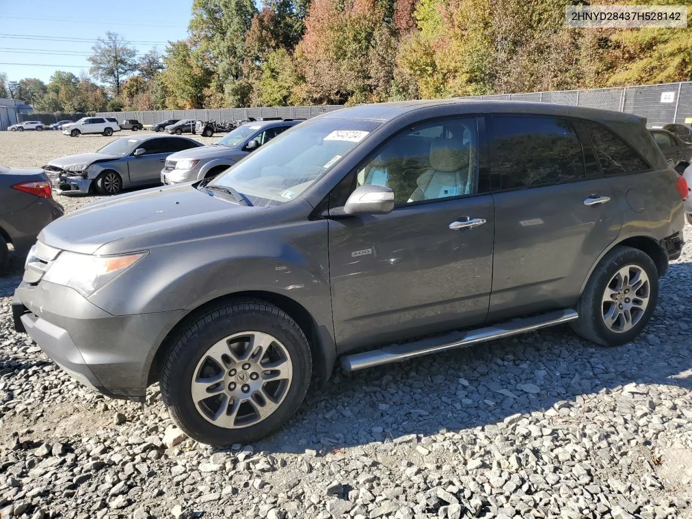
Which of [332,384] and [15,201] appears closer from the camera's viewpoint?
[332,384]

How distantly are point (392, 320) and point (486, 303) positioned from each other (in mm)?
733

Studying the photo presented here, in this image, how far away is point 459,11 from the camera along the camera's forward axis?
34.2m

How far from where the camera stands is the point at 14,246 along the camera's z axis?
6.42 meters

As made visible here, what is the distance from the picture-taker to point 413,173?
3533 millimetres

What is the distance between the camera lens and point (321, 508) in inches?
105

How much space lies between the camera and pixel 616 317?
4.29 m

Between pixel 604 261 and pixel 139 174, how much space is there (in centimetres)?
1241

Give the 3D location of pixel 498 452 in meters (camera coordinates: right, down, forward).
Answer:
(0.87, 1.10, 3.07)

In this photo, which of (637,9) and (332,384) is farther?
(637,9)

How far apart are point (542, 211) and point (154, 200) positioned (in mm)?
2687

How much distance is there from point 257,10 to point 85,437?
2782 inches

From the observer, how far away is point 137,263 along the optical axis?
9.27 ft

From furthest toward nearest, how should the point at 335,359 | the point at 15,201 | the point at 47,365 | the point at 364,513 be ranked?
1. the point at 15,201
2. the point at 47,365
3. the point at 335,359
4. the point at 364,513

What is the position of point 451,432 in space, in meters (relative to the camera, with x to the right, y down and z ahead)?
(0.64, 1.05, 3.27)

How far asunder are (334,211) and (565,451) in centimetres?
192

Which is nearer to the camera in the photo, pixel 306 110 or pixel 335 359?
pixel 335 359

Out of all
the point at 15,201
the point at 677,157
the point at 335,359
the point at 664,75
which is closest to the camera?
the point at 335,359

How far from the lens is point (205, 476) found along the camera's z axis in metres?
2.90

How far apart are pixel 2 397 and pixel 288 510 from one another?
7.60 feet

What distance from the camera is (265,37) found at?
64625 mm

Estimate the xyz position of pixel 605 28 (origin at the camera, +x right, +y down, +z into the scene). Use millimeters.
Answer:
(13344, -11872, 27781)

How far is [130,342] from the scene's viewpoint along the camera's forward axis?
2811 mm
